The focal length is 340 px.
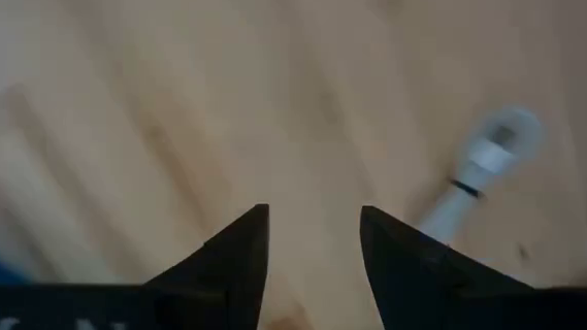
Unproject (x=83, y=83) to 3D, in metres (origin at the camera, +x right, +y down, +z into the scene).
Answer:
(-0.154, -0.060, 0.241)

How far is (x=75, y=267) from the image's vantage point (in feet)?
0.937

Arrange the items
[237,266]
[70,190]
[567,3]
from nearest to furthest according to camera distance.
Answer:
[237,266]
[567,3]
[70,190]

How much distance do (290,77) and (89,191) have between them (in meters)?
0.184

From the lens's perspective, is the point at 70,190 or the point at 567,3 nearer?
the point at 567,3

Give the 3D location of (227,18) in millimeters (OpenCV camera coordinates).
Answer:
(-45, -100, 226)

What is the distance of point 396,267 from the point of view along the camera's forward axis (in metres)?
0.079

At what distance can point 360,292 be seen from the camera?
288 mm

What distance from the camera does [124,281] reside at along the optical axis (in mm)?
289

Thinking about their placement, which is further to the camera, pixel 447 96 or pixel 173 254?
pixel 173 254

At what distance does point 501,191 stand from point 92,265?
0.344m

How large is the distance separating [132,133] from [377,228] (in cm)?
22.1

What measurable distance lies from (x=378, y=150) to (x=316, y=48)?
3.41 inches

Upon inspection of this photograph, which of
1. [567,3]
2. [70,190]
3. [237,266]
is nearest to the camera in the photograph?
[237,266]

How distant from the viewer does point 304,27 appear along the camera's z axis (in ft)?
0.747

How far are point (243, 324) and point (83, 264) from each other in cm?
27.9

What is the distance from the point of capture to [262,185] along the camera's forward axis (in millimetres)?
261

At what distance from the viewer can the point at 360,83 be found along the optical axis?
238 millimetres

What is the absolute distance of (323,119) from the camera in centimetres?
24.6

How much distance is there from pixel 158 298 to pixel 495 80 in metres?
0.266

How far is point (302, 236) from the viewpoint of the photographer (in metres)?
0.274

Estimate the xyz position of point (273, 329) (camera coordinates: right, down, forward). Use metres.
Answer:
(-0.018, 0.149, 0.301)

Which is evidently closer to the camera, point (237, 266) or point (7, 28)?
point (237, 266)
